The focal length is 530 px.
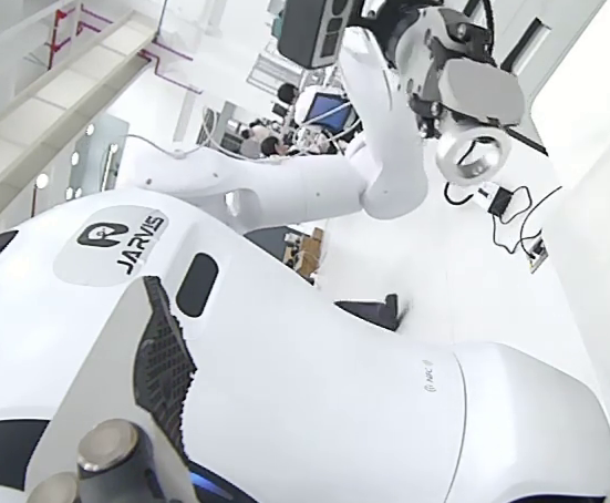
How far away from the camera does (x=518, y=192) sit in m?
2.079

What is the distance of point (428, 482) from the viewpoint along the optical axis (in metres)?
0.446

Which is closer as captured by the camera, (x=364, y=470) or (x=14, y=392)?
(x=14, y=392)

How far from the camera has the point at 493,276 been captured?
2069 millimetres

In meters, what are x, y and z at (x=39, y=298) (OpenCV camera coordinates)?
(-0.179, 0.032, 0.414)

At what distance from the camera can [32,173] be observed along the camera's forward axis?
584.4cm

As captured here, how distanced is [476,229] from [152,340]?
2387 millimetres

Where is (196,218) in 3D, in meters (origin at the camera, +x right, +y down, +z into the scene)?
(-0.096, -0.028, 0.499)

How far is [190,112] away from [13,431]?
683.8cm

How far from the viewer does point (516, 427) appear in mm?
468

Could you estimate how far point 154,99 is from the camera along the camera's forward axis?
22.339ft

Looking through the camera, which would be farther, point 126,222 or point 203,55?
point 203,55

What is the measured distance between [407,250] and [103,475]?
3206mm

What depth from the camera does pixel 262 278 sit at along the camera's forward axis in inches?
19.63

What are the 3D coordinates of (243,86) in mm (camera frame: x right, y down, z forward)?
(-800, -1999, 6876)

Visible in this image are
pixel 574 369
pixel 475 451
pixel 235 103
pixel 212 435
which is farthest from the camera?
pixel 235 103

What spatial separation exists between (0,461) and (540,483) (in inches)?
16.09

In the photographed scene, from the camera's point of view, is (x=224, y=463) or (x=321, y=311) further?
(x=321, y=311)

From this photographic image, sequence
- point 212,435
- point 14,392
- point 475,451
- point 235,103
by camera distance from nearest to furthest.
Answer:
1. point 14,392
2. point 212,435
3. point 475,451
4. point 235,103

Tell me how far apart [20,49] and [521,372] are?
6.931 meters

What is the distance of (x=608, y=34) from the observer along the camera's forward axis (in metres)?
0.685

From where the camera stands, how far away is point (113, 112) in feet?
21.797
